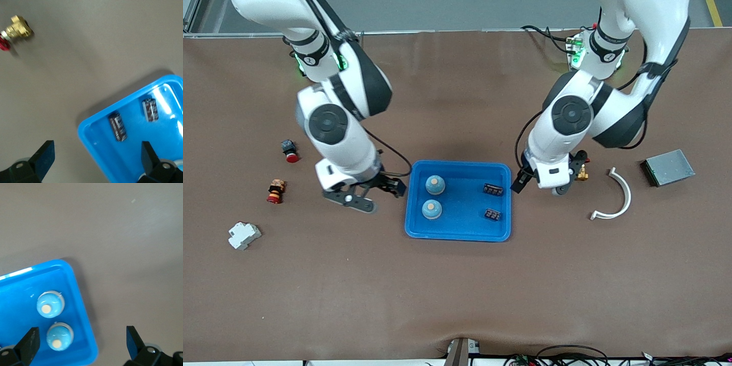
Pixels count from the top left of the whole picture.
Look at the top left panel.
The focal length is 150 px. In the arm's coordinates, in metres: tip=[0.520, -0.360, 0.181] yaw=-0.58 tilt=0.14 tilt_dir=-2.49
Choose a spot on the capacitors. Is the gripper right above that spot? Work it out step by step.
Capacitors: at (117, 127)
Spot straight below the gripper: (106, 102)
Gap right in the image ≈ 0.026 m
Gap up in the image ≈ -0.050 m
Image right, in the arm's axes = (cos(yaw), sin(yaw)) = (cos(-0.58), sin(-0.58)) = (0.836, -0.548)
Image up, in the arm's axes = (-sin(yaw), cos(yaw)) = (0.548, 0.836)
Move = gap right × image right + gap up × image up = 0.026 × (0.836, -0.548) + (-0.050) × (0.548, 0.836) = (-0.006, -0.056) m
Goal = tip + move = (0.520, -0.360) + (-0.006, -0.056) = (0.514, -0.416) m
Length of the move = √((-0.006)² + (-0.056)²) = 0.056 m
Lined up (within 0.02 m)? 0.056 ≥ 0.02, so no
